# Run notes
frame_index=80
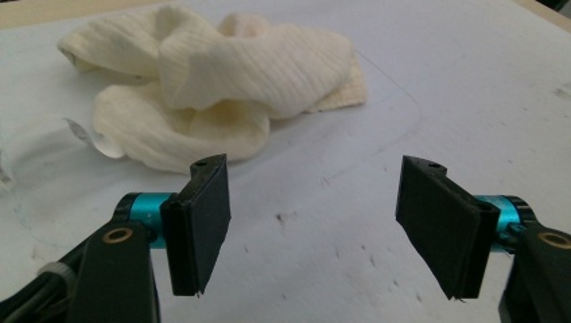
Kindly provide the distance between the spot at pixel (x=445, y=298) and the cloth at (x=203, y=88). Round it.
18 cm

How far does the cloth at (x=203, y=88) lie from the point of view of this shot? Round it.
17 cm

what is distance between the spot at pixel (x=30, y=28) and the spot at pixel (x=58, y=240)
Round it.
20 cm

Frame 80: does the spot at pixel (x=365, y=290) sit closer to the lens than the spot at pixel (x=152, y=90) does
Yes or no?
Yes

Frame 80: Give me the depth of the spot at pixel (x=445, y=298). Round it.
16 cm

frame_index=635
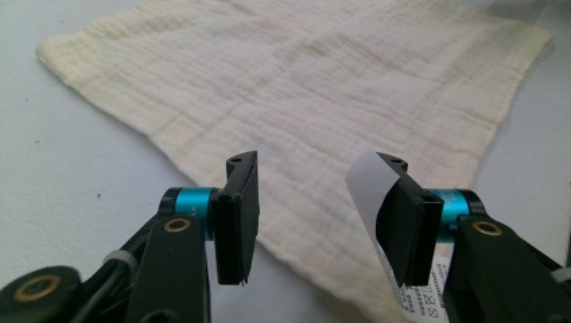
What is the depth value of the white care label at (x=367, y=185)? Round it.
10 cm

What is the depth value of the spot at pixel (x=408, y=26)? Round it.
26 cm

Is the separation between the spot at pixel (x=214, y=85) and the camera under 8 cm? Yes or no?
No

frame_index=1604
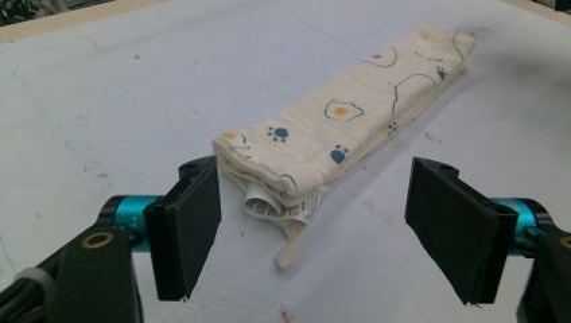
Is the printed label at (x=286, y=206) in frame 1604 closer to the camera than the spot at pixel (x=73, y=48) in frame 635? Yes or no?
Yes

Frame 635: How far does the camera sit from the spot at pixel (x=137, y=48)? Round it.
23 cm

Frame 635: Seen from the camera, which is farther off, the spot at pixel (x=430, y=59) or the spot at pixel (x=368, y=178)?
The spot at pixel (x=430, y=59)

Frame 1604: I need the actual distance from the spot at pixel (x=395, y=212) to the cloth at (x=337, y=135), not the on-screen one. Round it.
7 cm

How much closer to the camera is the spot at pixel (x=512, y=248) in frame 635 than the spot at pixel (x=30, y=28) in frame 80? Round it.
18 cm

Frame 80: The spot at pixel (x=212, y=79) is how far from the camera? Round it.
17 cm

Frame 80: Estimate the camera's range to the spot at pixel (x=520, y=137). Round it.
26 cm

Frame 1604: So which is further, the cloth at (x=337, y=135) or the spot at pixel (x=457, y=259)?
The cloth at (x=337, y=135)

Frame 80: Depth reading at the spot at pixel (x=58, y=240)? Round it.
15 cm

